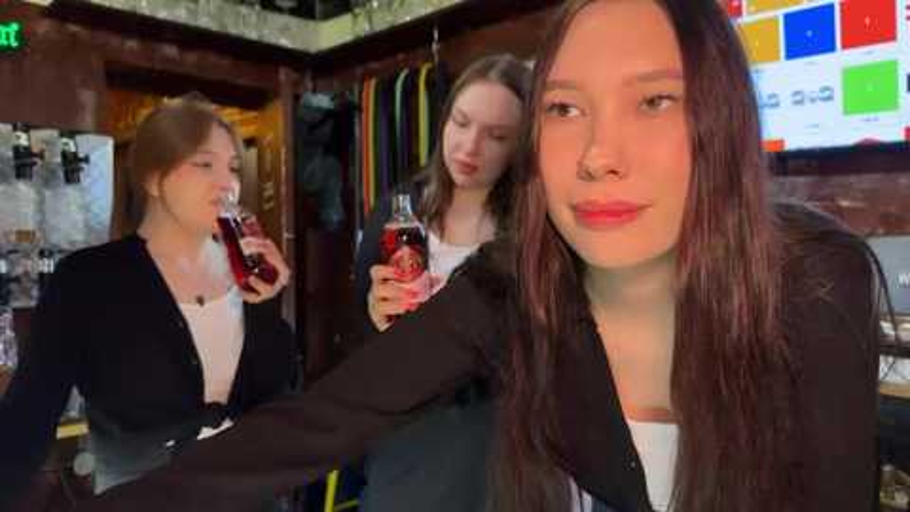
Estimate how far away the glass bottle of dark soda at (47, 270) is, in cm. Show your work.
Endpoints: (43, 248), (42, 289)
Actual size: about 14.1 cm
Apparent size = sqrt((43 - 42)^2 + (289 - 248)^2) = 41 px
Focal length: about 720 px
Depth = focal length * actual size / apparent size = 720 * 14.1 / 41 = 247.6 cm
